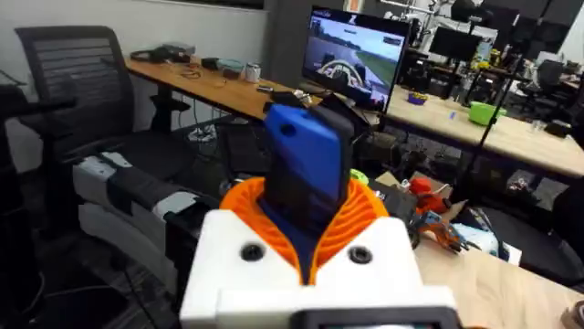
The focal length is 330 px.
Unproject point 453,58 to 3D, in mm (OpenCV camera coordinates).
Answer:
(2343, -1499, 4935)

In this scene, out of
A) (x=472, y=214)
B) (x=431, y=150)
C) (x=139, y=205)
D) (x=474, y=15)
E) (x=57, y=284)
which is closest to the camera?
(x=139, y=205)

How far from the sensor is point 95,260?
1.593 meters

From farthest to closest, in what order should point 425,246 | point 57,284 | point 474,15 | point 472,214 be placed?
1. point 474,15
2. point 57,284
3. point 472,214
4. point 425,246

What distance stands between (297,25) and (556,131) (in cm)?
218.9

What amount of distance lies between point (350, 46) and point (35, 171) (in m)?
1.844

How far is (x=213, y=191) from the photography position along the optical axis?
2234mm

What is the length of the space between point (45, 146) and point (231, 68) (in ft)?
3.282

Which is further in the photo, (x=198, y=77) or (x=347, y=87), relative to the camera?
(x=198, y=77)

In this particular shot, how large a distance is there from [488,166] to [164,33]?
2.451 metres

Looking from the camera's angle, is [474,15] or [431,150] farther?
[474,15]

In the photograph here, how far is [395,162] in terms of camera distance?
2.847 metres

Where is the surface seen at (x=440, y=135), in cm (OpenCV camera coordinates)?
(87.2, -14.3, 201.3)

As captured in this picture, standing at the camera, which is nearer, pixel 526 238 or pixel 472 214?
pixel 472 214

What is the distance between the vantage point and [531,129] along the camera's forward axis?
2466 mm

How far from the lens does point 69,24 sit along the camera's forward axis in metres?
1.706

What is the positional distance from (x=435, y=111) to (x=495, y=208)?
74.1 cm

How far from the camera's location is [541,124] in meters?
2.575

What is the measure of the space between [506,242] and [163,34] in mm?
2359

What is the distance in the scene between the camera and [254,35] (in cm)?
299.4

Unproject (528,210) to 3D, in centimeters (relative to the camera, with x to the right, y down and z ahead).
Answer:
(141.0, 31.0, 201.5)

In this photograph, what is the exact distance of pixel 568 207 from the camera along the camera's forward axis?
5.857 ft

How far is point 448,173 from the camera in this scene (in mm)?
2735
